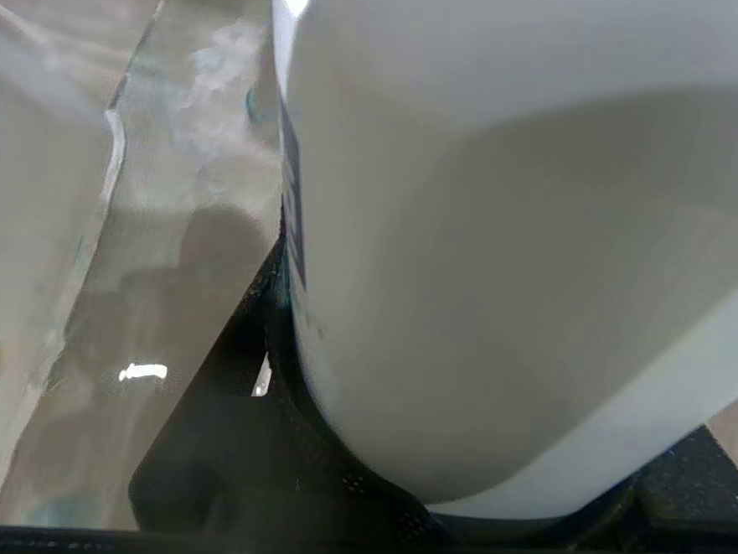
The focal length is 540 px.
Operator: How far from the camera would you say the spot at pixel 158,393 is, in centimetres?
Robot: 25.2 centimetres
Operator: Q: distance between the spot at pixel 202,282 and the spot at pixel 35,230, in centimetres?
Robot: 7.4 centimetres
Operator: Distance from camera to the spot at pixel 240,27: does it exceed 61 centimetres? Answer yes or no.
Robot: no
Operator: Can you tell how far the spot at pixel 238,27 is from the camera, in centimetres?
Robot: 30.7 centimetres
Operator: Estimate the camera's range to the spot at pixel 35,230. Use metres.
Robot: 0.226 metres
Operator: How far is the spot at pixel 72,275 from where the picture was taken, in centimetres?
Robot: 25.0 centimetres
